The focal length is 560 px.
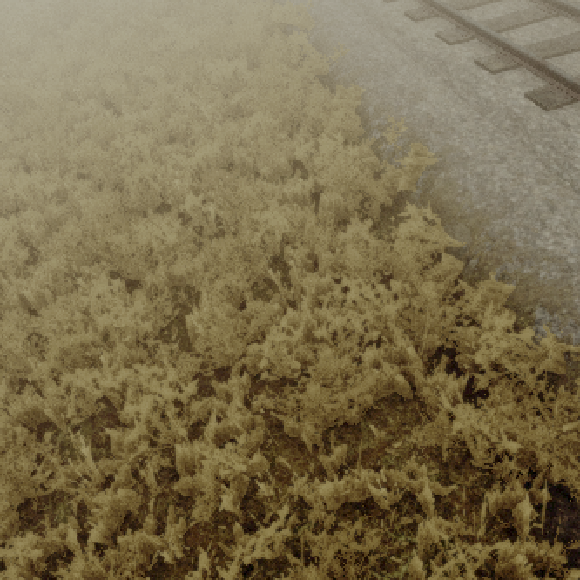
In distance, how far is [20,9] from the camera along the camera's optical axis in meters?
15.3

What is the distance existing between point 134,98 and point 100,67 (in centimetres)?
153

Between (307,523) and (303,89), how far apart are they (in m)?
6.43

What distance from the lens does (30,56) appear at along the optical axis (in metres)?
11.3

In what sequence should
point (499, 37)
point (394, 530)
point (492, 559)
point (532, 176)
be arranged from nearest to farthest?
point (492, 559), point (394, 530), point (532, 176), point (499, 37)

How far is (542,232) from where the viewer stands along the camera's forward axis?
208 inches

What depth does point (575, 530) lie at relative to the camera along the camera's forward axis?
405cm

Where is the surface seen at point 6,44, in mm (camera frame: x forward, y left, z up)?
(11745, 6119, 5343)

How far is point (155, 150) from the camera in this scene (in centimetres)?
848

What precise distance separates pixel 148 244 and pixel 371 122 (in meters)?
3.50

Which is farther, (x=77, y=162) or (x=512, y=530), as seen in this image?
(x=77, y=162)

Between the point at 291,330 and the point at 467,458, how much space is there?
5.79ft

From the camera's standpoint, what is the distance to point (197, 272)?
6262mm

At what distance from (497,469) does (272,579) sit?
1786mm

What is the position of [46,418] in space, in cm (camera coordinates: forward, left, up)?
(549, 222, -113)

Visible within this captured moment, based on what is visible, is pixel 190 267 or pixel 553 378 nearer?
pixel 553 378

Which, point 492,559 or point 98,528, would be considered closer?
point 492,559

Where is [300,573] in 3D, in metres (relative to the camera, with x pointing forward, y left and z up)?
(4.22, -0.09, -1.93)

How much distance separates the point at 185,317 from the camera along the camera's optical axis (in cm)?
608

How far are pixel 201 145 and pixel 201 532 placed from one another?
17.2 feet

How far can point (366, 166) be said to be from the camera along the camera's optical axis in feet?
22.9

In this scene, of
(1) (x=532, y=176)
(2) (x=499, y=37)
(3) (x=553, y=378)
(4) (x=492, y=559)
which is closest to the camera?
(4) (x=492, y=559)

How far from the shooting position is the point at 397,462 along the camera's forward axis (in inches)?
181
